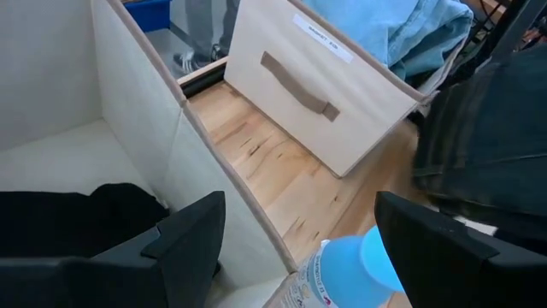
If the left and right halves of the photo were swapped, would the part of the dark cloth at pixel (55, 225) end up in the right half?

Yes.

If we cropped this photo down to only its left half, would the part of the light blue garment at pixel (407, 31) still be in it?

No.

Suppose you trimmed away the left half of the picture. Would most of the dark cloth at pixel (55, 225) remain?

No.

